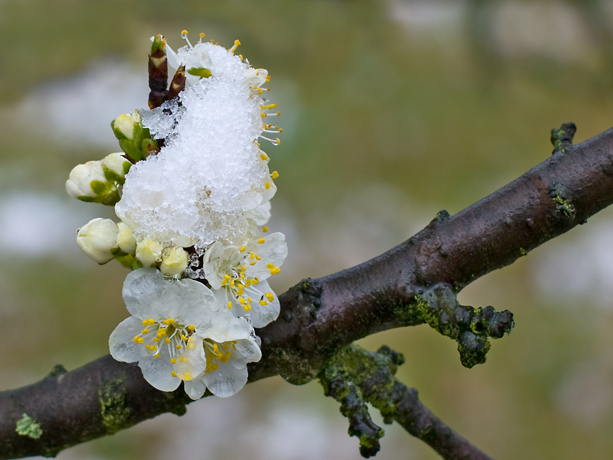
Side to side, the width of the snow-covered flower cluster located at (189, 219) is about 0.039 metres.
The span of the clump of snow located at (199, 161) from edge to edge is 0.026 metres.
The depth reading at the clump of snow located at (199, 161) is 0.156 metres.
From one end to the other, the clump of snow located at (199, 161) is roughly 0.037 metres.
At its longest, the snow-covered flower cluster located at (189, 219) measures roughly 0.069 metres.
